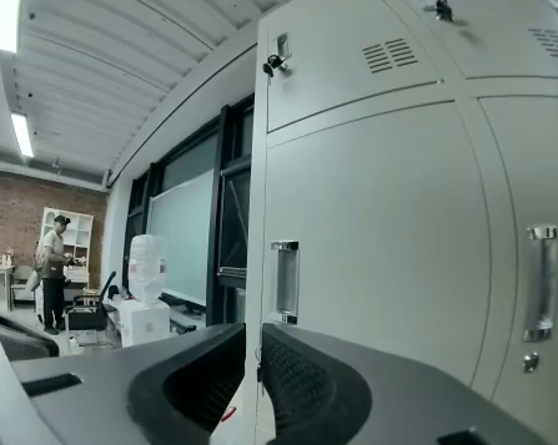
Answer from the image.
From where the camera stands, is the point at (x=283, y=104) or the point at (x=401, y=100) closer?

point at (x=401, y=100)

Depth of the point at (x=224, y=89) from the viewer? In mm, please. No need to be exact. Just the number.

1443

Quick sanity check: the point at (x=211, y=181) more than 890 mm out from the camera?

Yes

Which of these is closer to the viewer: the point at (x=227, y=140) or the point at (x=266, y=399)?

point at (x=266, y=399)

So how far is the point at (x=292, y=186) from the point at (x=211, y=181)? In mm, please. No need to be exact. Just the number.

1610

depth of the point at (x=292, y=186)
In mm, please. No need to be exact. Just the number.

253

